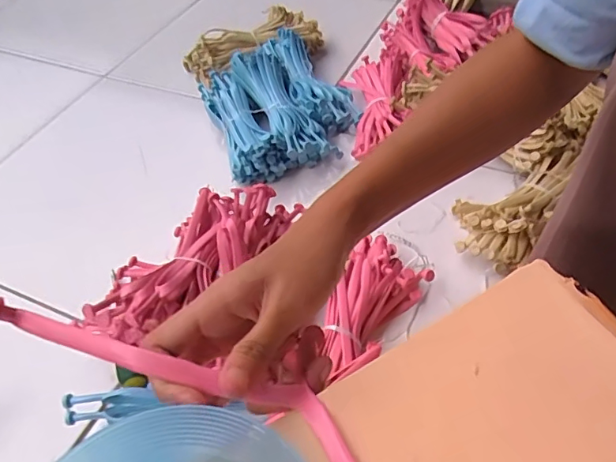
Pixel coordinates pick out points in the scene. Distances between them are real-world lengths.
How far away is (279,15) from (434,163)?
2.058 ft

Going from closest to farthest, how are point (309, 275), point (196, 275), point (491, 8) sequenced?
point (309, 275) → point (196, 275) → point (491, 8)

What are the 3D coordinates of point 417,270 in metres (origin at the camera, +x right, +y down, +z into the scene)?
(0.124, 0.045, 0.570)

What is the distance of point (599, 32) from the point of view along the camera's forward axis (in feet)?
0.889

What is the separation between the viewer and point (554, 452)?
21.4 centimetres

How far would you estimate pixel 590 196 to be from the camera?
29.0 centimetres

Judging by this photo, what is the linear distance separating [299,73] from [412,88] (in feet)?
0.571

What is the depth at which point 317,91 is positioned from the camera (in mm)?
716

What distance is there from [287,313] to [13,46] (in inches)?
49.26

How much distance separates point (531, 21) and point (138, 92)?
660 mm

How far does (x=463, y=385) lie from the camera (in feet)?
0.776

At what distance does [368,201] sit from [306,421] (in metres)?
0.121

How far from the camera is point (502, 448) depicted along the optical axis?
0.718 feet

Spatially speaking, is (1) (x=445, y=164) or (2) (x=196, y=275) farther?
(2) (x=196, y=275)

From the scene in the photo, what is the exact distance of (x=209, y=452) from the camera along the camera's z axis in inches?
8.57

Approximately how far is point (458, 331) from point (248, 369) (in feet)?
0.348

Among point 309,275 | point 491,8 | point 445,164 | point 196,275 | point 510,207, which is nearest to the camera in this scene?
point 309,275

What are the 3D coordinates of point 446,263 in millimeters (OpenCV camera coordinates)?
(156, 36, 563)

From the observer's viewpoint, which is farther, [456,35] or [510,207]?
[456,35]

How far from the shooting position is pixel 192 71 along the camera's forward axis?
84.1cm

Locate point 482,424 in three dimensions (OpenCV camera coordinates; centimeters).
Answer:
(7.9, 8.7, 22.6)

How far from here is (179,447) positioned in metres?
0.221

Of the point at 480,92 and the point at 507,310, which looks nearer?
the point at 507,310
